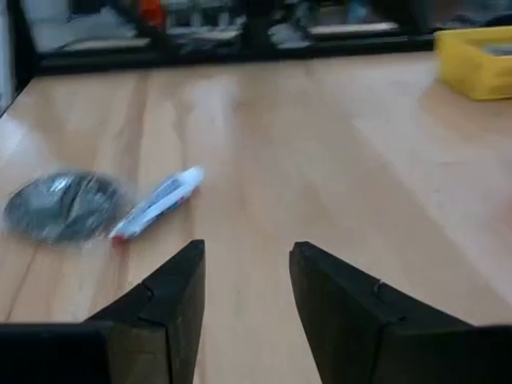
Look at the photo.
What width must the gripper clear to close on the plastic-wrapped dark puck at pixel (x=63, y=207) in millimetres? Tell me briefly.
Maybe 94 mm.

Say the depth of the plastic-wrapped dark puck at pixel (x=63, y=207). Answer in millimetres. Answer in a sentence.
I'd estimate 273 mm.

